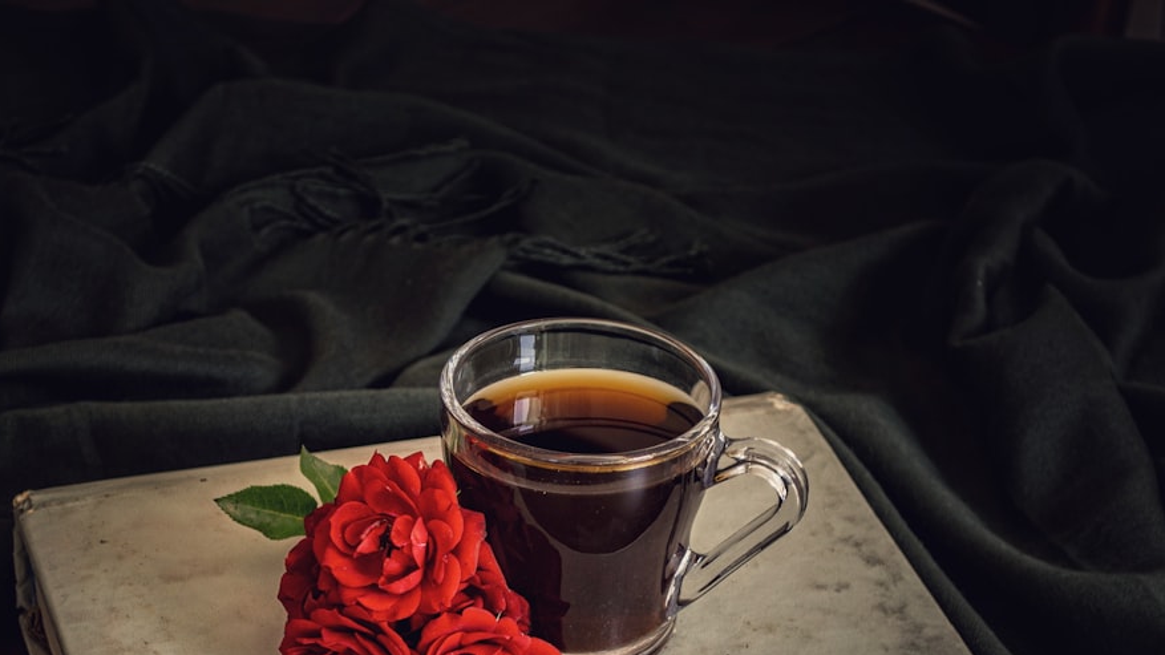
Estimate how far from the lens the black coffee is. About 670 millimetres.
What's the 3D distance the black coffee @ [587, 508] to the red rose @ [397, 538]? Best guess: 57 millimetres.
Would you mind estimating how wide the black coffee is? Something like 71 millimetres.
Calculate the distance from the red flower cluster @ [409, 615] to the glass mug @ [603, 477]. Estimated: 68 millimetres.
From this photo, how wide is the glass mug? I'd say 81 millimetres.
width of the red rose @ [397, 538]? Somewhere near 48 millimetres.
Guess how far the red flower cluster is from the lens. Approximately 664 millimetres.
